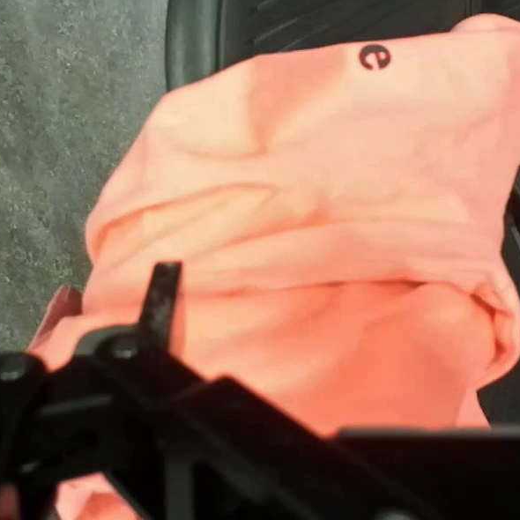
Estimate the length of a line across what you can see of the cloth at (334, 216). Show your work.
True span ≈ 14.6 cm
Opposite edges: (104, 189), (501, 236)
Apparent span = √((501 − 104)² + (236 − 189)²) = 400 px
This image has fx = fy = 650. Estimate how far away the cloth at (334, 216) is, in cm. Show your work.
Distance = focal length × true span ÷ apparent span = 650 × 14.6 ÷ 400 = 23.7 cm
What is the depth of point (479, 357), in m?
0.200
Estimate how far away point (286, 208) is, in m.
0.212
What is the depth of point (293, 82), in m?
0.232
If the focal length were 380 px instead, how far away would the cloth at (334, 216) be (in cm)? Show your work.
Distance = focal length × true span ÷ apparent span = 380 × 14.6 ÷ 400 = 13.9 cm
